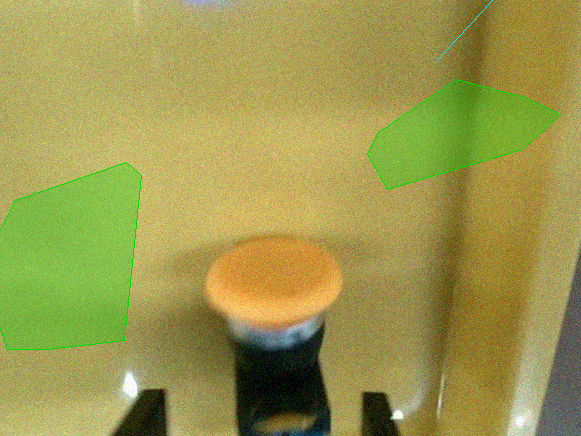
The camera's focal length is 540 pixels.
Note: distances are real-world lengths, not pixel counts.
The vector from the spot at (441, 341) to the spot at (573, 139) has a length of 0.093 metres.
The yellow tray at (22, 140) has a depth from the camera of 0.151 metres.
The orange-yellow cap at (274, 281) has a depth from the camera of 0.156 metres.
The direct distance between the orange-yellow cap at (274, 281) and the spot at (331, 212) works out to 0.031 metres.
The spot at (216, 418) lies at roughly 0.204 metres from the camera.
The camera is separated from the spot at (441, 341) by 0.198 metres.
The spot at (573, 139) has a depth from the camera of 0.135 metres.
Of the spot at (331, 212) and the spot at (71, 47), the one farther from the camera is the spot at (331, 212).
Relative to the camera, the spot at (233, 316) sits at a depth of 0.151 metres.
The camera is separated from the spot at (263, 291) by 0.153 metres.
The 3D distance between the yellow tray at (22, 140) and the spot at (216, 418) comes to 0.121 metres.
